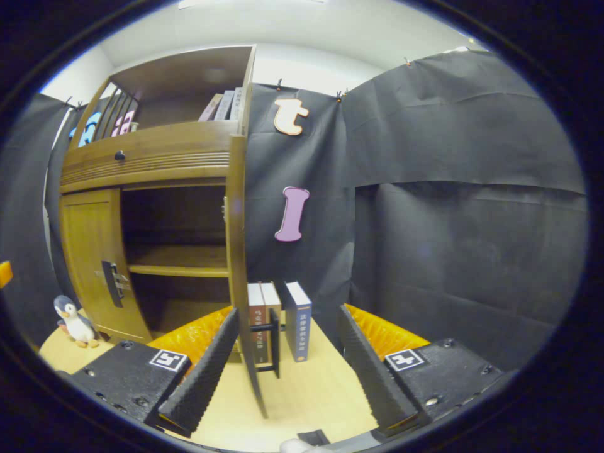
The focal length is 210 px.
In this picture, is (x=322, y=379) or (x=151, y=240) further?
(x=151, y=240)

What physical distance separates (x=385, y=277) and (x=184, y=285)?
2.828 feet

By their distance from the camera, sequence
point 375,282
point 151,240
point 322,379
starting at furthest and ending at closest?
point 375,282, point 151,240, point 322,379

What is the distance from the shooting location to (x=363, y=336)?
0.311 feet

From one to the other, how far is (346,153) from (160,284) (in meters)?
1.226

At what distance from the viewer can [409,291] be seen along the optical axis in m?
0.640

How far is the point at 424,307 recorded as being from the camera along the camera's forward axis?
22.29 inches

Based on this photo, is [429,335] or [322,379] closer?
[322,379]

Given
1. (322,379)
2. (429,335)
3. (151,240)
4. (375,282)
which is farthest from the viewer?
(375,282)

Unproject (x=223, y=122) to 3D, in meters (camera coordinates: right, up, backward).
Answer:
(-0.165, 0.259, -0.359)

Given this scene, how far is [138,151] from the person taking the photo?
308mm

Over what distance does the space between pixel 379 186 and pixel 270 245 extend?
0.616 m

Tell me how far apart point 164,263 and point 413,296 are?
0.817 meters

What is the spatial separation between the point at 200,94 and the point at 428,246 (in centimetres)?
117.6

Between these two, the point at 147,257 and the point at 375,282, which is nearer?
the point at 147,257

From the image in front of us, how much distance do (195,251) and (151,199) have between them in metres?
0.353

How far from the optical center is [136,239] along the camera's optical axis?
62.9cm

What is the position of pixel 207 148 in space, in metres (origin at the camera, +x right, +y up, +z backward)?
(-0.191, 0.186, -0.354)

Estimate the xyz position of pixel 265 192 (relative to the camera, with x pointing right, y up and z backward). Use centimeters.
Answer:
(-17.6, 19.2, -96.6)

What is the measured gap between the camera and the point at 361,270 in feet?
3.384

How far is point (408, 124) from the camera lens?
24.52 inches

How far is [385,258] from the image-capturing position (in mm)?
782

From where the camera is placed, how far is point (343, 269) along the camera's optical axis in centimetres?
113.8
